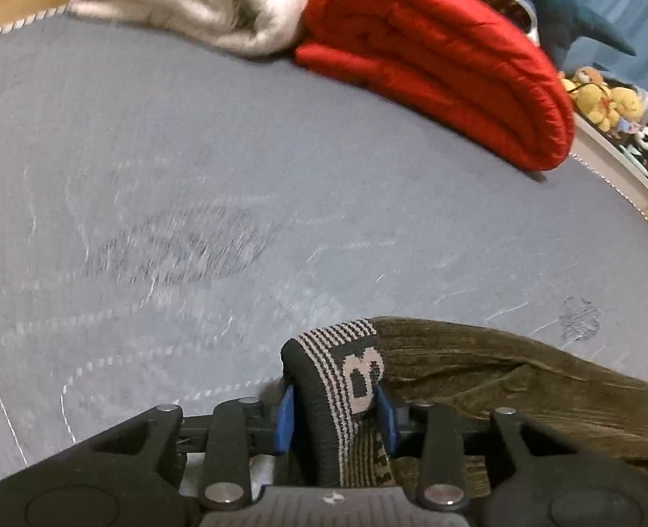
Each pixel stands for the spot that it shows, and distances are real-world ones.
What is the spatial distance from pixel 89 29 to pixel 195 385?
72.0 cm

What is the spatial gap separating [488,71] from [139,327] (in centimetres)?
62.3

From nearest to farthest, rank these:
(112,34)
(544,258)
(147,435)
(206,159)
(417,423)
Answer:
(147,435) < (417,423) < (206,159) < (544,258) < (112,34)

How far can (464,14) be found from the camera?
18.36 inches

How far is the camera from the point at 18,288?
0.174 metres

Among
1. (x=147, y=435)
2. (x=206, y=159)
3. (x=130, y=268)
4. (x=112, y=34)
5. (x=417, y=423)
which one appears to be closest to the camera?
(x=147, y=435)

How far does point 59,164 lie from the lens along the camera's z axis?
0.832 feet

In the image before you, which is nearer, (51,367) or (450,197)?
(51,367)

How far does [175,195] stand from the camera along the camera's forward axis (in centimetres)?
27.4

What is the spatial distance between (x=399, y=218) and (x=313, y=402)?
0.854ft

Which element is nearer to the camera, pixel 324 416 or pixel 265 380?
pixel 324 416

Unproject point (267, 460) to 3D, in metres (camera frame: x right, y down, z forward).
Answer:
(-0.027, 0.091, 0.156)

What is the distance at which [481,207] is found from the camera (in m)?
0.455

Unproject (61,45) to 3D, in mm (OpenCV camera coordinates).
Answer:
(-438, -375, 427)

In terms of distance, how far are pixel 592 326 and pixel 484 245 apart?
183mm

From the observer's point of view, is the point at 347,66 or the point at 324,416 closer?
the point at 324,416

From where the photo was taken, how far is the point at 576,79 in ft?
3.974

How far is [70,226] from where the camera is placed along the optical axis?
218mm

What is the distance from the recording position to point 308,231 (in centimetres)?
29.6

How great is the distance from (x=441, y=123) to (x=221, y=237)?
55.3 centimetres

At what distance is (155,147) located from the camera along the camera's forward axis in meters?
0.308

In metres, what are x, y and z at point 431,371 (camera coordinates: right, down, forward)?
(0.059, 0.058, 0.192)

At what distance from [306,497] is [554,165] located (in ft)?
2.560
